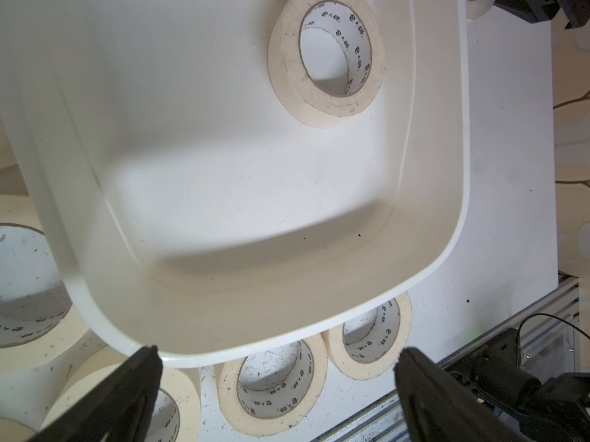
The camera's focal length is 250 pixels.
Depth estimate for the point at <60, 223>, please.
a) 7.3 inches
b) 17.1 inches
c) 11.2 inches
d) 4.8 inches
d

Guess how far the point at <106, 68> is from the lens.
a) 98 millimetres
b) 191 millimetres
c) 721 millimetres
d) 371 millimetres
b

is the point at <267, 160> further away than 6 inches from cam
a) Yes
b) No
a

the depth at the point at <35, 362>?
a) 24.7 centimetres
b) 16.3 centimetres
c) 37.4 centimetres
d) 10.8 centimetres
b

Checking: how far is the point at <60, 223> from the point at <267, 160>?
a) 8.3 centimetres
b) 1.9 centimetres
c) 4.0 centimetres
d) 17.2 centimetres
d

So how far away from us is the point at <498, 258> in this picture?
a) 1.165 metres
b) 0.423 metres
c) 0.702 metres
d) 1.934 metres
b

